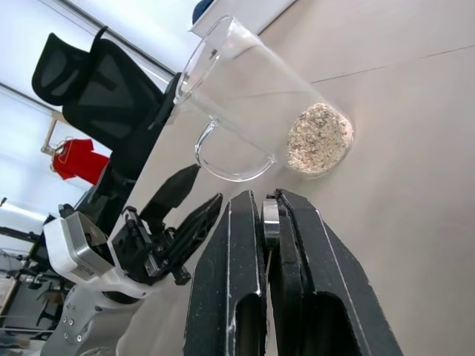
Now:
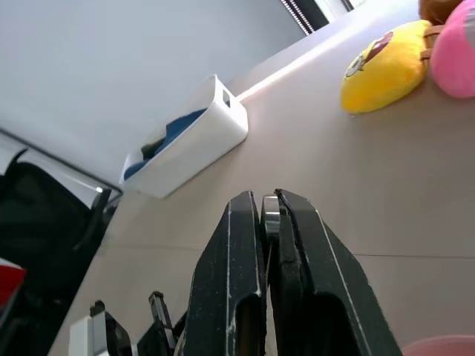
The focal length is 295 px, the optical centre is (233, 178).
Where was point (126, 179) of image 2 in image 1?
[195, 21]
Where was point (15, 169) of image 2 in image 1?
[98, 47]
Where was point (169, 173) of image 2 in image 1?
[244, 11]
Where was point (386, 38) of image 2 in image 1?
out of view
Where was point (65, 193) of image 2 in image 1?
[142, 77]
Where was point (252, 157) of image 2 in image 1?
out of view
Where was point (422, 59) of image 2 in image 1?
out of view
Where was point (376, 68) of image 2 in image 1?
out of view
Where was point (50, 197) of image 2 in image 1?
[129, 80]
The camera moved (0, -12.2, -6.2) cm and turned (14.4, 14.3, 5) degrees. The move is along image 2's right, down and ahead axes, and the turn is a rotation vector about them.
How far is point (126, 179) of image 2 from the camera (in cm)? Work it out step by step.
In image 1: (195, 21)
Lens distortion: small
With the camera's turn undone = (195, 21) rotated by (-14.4, -14.3, -5) degrees = (113, 106)
Parallax in y = 106 - 179 = -73 px
Pixels from centre = 106 - 178 = -72 px
Depth = (focal length × move down - pixels from centre × move ahead) / parallax = (295 × (-12.2) - (-72) × (-6.2)) / (-73) = (-3599 - 446.4) / (-73) = -4045.4 / (-73) = 55.4 cm
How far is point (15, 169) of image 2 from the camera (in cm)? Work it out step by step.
In image 1: (98, 47)
Lens distortion: small
With the camera's turn undone = (98, 47) rotated by (-14.4, -14.3, -5) degrees = (1, 131)
Parallax in y = 131 - 169 = -38 px
Pixels from centre = 131 - 178 = -47 px
Depth = (focal length × move down - pixels from centre × move ahead) / parallax = (295 × (-12.2) - (-47) × (-6.2)) / (-38) = (-3599 - 291.4) / (-38) = -3890.4 / (-38) = 102.4 cm
